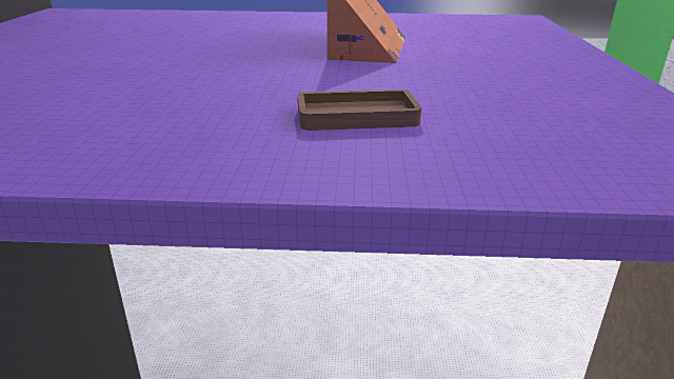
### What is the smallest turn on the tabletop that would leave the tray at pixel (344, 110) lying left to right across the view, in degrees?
about 6 deg

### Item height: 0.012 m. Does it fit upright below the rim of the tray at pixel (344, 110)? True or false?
false

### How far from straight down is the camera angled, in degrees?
about 62 deg

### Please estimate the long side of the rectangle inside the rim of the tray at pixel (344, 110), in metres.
about 0.081 m

